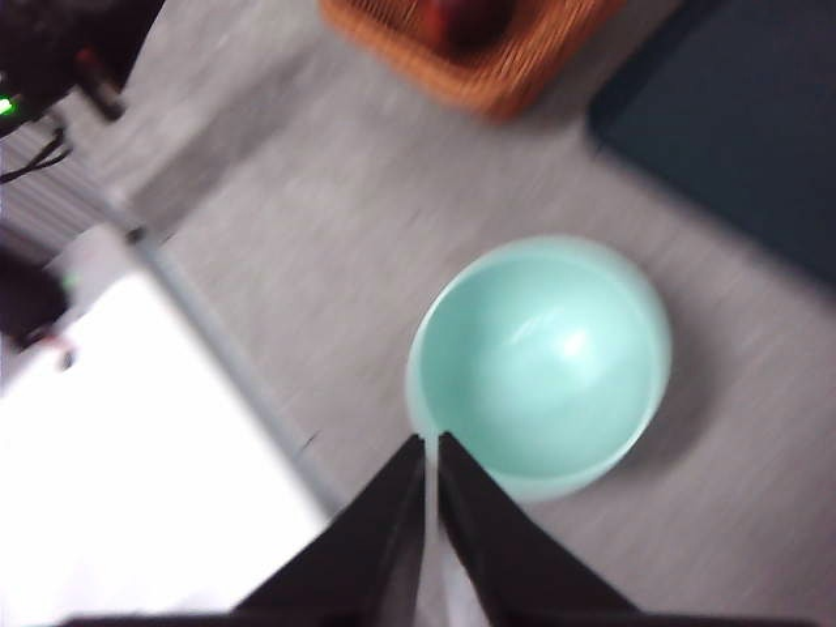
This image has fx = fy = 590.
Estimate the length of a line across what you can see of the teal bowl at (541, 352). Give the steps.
Physical size ≈ 11.8 cm
Edges: (443, 293), (643, 428)
Size in the image = √((643 − 443)² + (428 − 293)²) = 241 px
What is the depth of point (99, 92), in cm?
37.0
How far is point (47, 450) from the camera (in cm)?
42.4
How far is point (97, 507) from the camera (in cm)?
39.1
